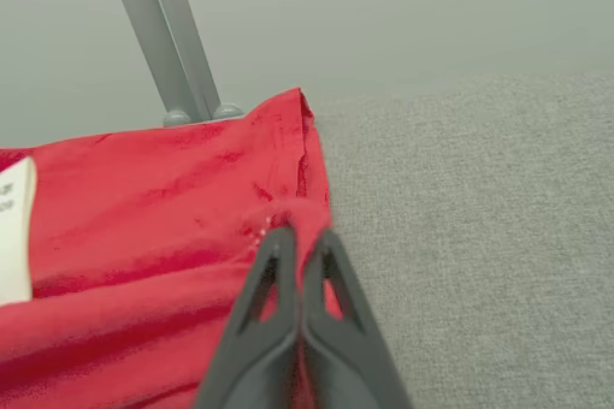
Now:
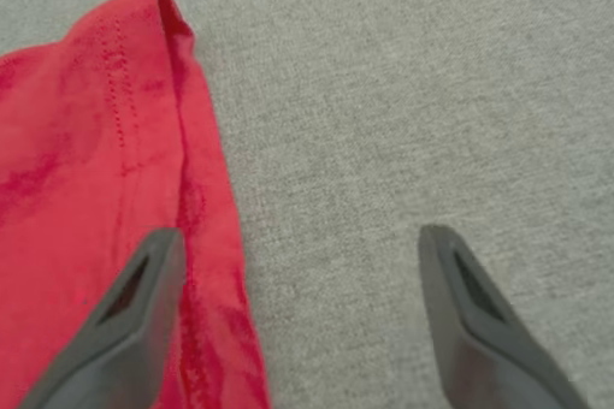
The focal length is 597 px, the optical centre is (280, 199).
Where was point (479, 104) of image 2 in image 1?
out of view
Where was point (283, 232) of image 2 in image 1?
out of view
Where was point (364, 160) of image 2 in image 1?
[562, 361]
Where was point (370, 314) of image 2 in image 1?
out of view
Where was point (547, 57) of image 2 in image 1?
out of view
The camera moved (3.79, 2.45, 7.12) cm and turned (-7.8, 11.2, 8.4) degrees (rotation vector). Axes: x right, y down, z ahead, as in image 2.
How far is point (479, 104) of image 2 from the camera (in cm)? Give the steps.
Same point in image 1: out of view, so can't triangulate
Depth ≈ 15.7 cm
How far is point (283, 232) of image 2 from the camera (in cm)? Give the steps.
Same point in image 1: out of view, so can't triangulate
Depth ≈ 13.9 cm
